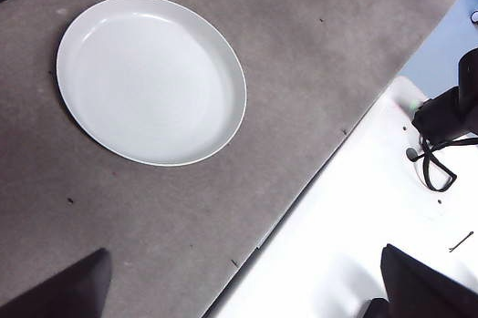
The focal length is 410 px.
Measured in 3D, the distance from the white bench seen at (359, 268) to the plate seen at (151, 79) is 11.9 in.
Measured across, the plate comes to 7.4 in.
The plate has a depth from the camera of 16.6 in.
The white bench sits 18.0 in from the camera.
